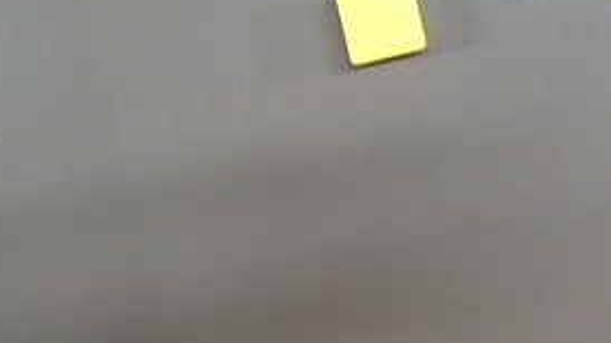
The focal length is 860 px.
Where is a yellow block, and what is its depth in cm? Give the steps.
Position in the image: (379, 16)
Edges: (344, 27), (419, 10)
Apparent size = sqrt((419 - 344)^2 + (27 - 10)^2) = 77 px
Real size ≈ 5.0 cm
Distance = focal length * real size / apparent size = 860 * 5.0 / 77 = 55.8 cm
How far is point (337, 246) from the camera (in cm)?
63.5
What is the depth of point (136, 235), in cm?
63.5
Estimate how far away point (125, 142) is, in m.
0.62
